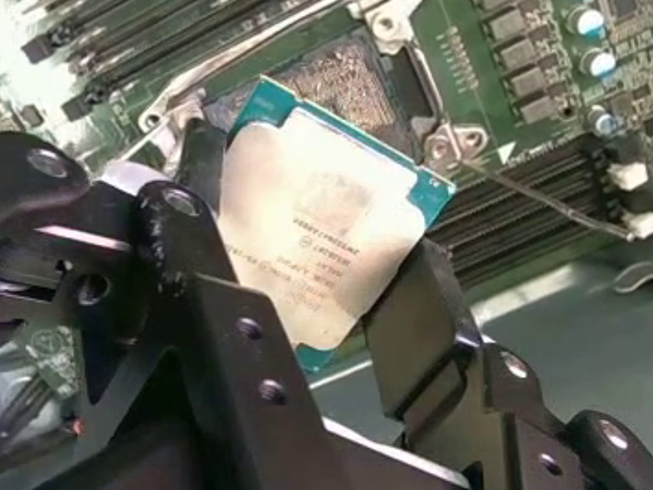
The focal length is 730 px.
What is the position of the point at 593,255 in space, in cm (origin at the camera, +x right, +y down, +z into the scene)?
(10.0, 0.4, 28.5)

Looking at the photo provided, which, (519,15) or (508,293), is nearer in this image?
(519,15)

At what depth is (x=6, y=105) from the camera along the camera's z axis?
0.239m

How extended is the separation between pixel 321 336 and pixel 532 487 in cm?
6.9

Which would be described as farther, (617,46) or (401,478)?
(617,46)

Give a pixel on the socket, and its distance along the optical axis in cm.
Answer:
(366, 74), 24.4 cm

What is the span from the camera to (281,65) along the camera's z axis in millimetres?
240

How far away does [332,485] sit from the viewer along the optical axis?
7.0cm

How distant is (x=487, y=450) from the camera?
3.94 inches

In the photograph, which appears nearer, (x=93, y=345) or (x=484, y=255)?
(x=93, y=345)

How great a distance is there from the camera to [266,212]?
0.143 meters

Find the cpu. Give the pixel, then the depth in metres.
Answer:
(323, 225), 0.144 metres

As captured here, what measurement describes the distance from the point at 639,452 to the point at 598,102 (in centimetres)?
17.0

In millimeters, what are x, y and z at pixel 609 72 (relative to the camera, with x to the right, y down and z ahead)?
(93, -57, 251)

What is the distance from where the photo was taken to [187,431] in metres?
0.076

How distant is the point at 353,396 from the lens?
0.279 m

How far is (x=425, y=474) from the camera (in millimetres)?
92

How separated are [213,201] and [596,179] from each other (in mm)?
186

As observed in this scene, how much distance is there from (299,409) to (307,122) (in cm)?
7.3
